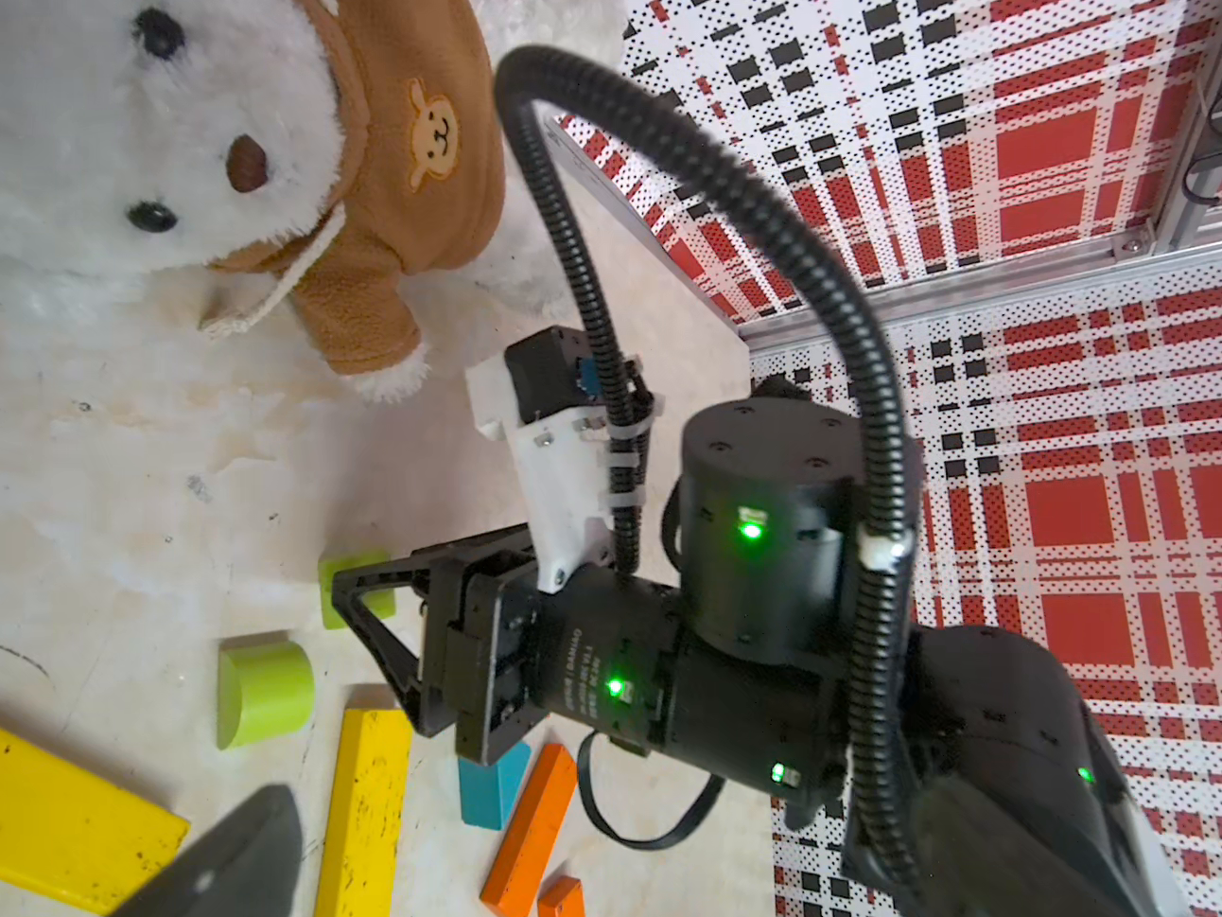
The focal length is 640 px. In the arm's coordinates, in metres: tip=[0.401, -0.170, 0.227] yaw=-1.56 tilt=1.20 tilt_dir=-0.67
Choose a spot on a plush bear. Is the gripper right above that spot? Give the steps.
Plush bear: at (64, 92)
Spot straight below the gripper: (61, 760)
Error right in the image ~ -0.059 m
Error up in the image ~ 0.148 m
Image right, in the arm's axes = (cos(yaw), sin(yaw)) = (cos(-1.56), sin(-1.56)) = (0.011, -1.000)
Image up, in the arm's axes = (-sin(yaw), cos(yaw)) = (1.000, 0.011)
Move = error right * image right + error up * image up = -0.059 * (0.011, -1.000) + 0.148 * (1.000, 0.011) = (0.147, 0.061) m
Target = tip + move = (0.401, -0.170) + (0.147, 0.061) = (0.548, -0.109) m
Distance to move = sqrt(0.147**2 + 0.061**2) = 0.159 m
Lined up (within 0.02 m)? 0.159 >= 0.02, so no
